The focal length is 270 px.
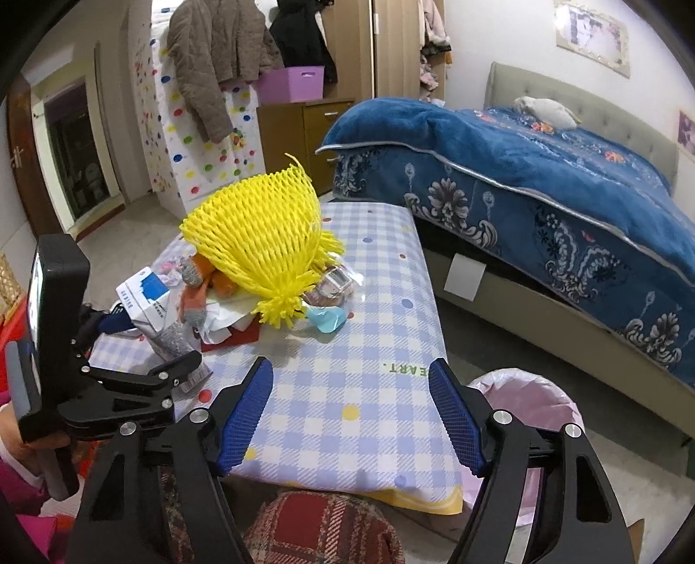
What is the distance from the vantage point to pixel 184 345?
0.188m

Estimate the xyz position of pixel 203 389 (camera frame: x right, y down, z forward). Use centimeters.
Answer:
(-14.4, 9.2, 22.2)

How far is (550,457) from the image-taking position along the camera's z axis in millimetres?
58

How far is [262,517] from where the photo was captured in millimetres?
150

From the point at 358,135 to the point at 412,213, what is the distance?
0.717 ft

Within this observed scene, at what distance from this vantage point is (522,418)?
413mm

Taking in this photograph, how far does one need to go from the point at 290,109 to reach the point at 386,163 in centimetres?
103.5

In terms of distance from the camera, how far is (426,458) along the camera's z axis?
0.181 metres

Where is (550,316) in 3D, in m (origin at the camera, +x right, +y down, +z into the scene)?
(0.471, 0.052, 0.508)

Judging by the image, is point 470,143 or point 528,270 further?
point 528,270

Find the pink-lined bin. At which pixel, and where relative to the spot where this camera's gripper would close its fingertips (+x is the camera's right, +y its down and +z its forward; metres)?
(521, 403), offset (0.318, 0.168, 0.270)

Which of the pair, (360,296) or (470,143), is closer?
(360,296)

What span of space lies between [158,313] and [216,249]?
3.48 inches

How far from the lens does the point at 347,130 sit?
50.2 cm

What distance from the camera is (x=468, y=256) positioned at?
575 mm

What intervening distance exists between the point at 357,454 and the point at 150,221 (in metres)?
2.177

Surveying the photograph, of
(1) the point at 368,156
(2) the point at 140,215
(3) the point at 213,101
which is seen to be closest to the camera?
(1) the point at 368,156

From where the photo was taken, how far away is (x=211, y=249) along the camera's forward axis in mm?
226
